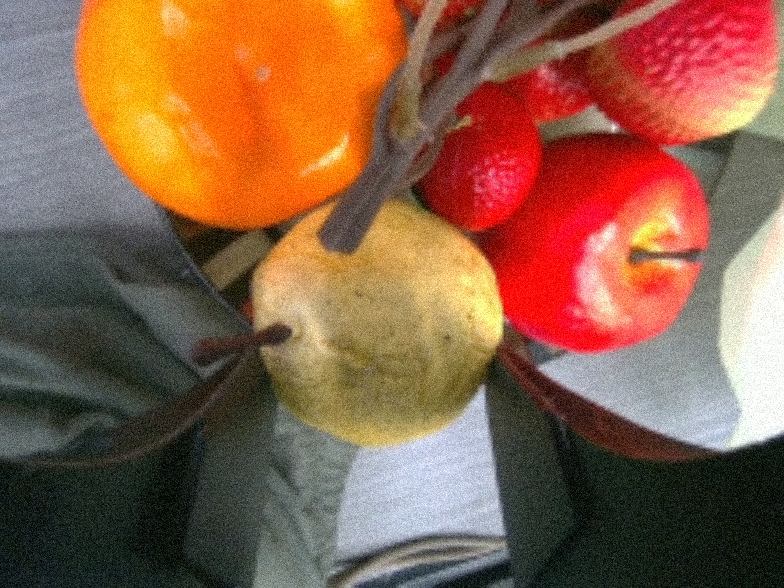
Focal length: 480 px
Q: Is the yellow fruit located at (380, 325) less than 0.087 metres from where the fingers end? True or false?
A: true
